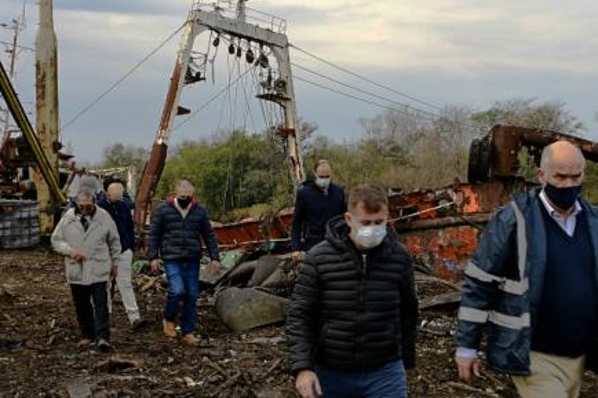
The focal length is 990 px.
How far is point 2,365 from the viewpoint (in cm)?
950

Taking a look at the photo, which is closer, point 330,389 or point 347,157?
point 330,389

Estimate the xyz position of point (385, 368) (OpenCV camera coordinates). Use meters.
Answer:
(0.41, 0.82, 4.73)

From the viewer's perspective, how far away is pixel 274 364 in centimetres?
941

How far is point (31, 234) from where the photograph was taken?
24.6m

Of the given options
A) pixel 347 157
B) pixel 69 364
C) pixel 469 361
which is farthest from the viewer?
pixel 347 157

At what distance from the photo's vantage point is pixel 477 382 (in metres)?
8.76

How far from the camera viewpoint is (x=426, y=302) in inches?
522

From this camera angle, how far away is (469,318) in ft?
14.6

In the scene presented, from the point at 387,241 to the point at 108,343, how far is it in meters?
5.82

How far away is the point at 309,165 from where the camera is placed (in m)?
42.5

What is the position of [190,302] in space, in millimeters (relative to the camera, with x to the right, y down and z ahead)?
(-1145, 1103, 10605)

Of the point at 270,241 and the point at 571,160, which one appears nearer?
the point at 571,160

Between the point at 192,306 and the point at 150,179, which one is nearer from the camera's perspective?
the point at 192,306

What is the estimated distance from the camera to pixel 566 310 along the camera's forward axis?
14.2 feet

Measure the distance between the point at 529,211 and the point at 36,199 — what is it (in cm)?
2292

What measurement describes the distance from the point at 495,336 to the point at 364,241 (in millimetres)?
762

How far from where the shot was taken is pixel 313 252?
4.80m

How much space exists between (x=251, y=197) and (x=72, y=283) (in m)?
36.4

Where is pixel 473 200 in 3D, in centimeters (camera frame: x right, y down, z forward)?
(277, 2, 1569)

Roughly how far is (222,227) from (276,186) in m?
26.0

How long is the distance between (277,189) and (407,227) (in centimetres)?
2965

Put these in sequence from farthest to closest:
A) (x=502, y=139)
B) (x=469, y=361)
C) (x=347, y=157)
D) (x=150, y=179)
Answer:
(x=347, y=157)
(x=150, y=179)
(x=502, y=139)
(x=469, y=361)
